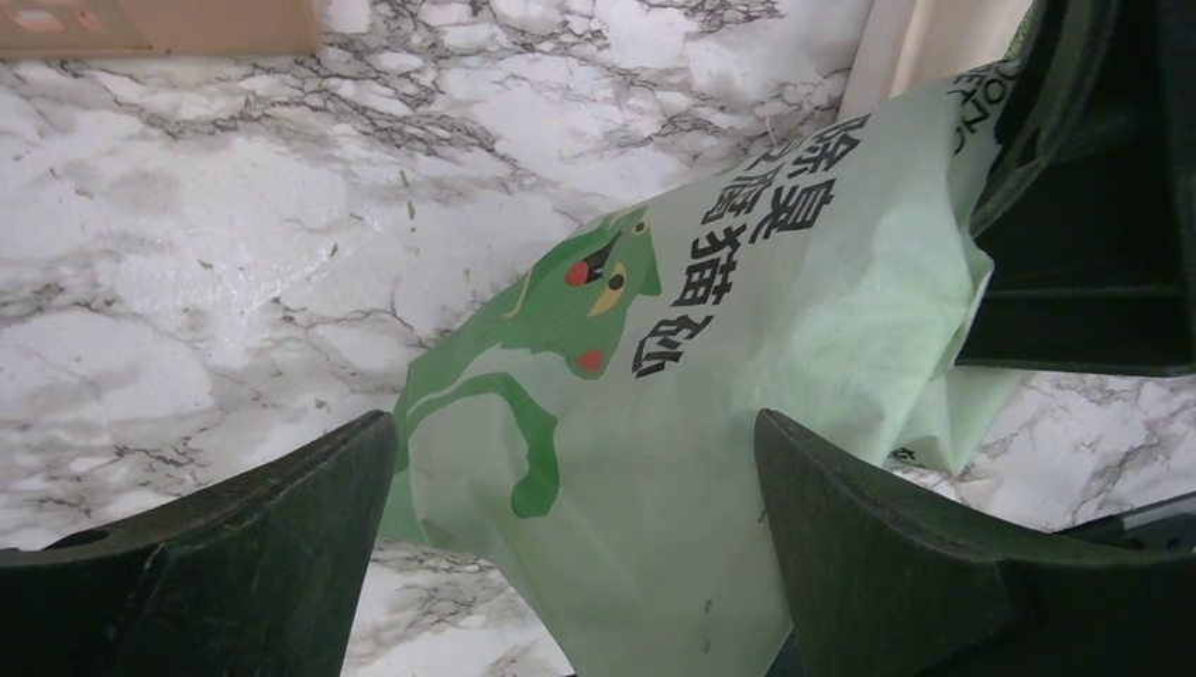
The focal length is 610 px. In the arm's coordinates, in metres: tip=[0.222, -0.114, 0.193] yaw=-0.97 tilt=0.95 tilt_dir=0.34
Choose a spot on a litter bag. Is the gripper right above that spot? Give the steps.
Litter bag: pixel (775, 289)
Going straight down, the gripper lands at: (535, 411)
Gap right in the picture: about 0.053 m
Gap up in the picture: about 0.033 m
Picture right, in the arm's axes = (cos(yaw), sin(yaw)) = (cos(-0.97), sin(-0.97)) = (0.565, -0.825)
Picture up, in the arm's axes = (-sin(yaw), cos(yaw)) = (0.825, 0.565)
Move = gap right * picture right + gap up * picture up = 0.053 * (0.565, -0.825) + 0.033 * (0.825, 0.565) = (0.057, -0.025) m
Goal = tip + move = (0.222, -0.114) + (0.057, -0.025) = (0.279, -0.139) m
Length of the move = sqrt(0.057^2 + (-0.025)^2) = 0.062 m
Lined up (within 0.02 m)? 0.062 >= 0.02, so no
